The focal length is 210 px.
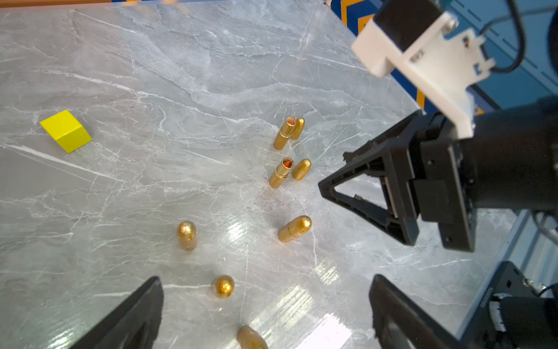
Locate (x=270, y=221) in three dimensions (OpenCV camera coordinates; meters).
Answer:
(-0.013, 0.060, 0.293)

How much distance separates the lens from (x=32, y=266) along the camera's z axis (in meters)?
0.197

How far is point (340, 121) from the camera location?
419 millimetres

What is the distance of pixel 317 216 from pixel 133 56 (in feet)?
1.247

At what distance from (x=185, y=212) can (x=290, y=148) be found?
0.605 feet

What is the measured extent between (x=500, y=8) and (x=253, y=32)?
0.487 m

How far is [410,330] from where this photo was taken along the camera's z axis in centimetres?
7.7

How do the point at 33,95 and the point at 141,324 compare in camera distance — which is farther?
the point at 33,95

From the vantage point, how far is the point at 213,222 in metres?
0.268

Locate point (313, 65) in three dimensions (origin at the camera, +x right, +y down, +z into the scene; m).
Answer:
(0.075, -0.227, 0.468)

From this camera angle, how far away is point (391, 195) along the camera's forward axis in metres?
0.161

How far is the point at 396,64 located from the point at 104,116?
1.128 ft

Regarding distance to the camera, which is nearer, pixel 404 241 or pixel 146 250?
pixel 404 241

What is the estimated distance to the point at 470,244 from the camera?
0.137 m

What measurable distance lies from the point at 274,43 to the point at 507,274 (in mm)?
575

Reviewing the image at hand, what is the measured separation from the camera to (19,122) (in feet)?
0.791

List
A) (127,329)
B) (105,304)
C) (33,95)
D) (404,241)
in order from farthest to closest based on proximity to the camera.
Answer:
(33,95) → (105,304) → (404,241) → (127,329)

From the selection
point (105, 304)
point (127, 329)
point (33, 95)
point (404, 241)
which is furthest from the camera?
point (33, 95)

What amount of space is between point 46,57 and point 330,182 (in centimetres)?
42.6

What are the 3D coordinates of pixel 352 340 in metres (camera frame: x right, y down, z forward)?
(0.087, 0.185, 0.268)

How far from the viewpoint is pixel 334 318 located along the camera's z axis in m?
0.271

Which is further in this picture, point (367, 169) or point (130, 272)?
point (130, 272)

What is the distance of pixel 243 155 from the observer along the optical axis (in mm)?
321
